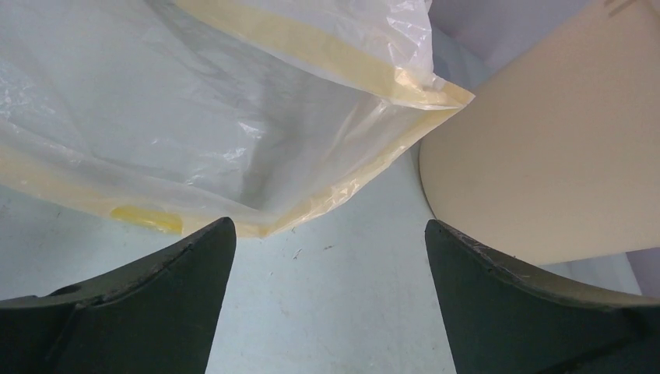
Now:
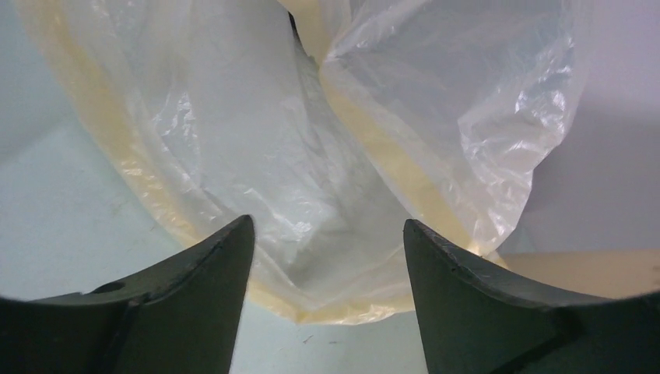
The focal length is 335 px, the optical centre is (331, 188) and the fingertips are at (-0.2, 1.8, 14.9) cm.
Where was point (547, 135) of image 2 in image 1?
out of view
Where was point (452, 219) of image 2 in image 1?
[365, 56]
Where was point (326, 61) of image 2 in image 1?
out of view
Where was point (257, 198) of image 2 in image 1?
[169, 144]
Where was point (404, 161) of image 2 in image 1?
[290, 28]
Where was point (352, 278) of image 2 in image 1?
[309, 175]
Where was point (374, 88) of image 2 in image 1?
out of view
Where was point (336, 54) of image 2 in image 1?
out of view
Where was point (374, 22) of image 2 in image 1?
out of view
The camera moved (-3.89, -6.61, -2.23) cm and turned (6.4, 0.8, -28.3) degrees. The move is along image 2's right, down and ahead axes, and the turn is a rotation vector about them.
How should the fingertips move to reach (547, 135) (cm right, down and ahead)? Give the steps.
In image 1: out of view, so can't triangulate
Depth ≈ 26.0 cm
Right of the camera ≈ 16.9 cm
Down from the camera ≈ -4.2 cm
From the fingertips = (right, down, depth) - fingertips = (16.9, -4.2, 26.0) - (-0.2, 1.8, 14.9) = (17.1, -6.0, 11.1) cm
Between the fingers? no
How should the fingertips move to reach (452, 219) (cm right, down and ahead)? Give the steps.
In image 1: (365, 56)
Lens distortion: small
With the camera's turn undone = (365, 56) rotated by (-6.4, -0.8, 28.3) degrees = (407, 126)
Parallax in y = 126 - 219 = -93 px
Pixels from centre = 126 - 188 = -62 px
Depth = (focal length * move down - pixels from centre * move ahead) / parallax = (335 * (-6.61) - (-62) * (-2.23)) / (-93) = (-2214.35 - 138.26) / (-93) = -2352.61 / (-93) = 25.3 cm
Right of the camera = (x - centre x) * depth / focal length = (452 - 331) * 25.3 / 335 = 9.1 cm
Down from the camera = (y - centre y) * depth / focal length = (219 - 188) * 25.3 / 335 = 2.3 cm
From the fingertips = (right, down, depth) - fingertips = (9.1, 2.3, 25.3) - (-0.2, 1.8, 14.9) = (9.3, 0.5, 10.4) cm
Between the fingers? no
